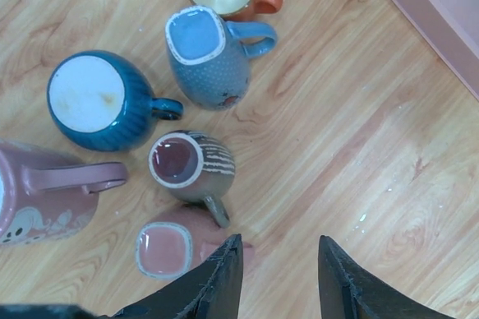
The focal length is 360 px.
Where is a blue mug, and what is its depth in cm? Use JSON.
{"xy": [106, 111], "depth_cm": 28.7}
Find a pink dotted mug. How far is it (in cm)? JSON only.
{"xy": [14, 191], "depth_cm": 23.8}
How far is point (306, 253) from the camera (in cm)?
35.2
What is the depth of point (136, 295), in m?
0.350
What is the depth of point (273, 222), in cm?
35.2
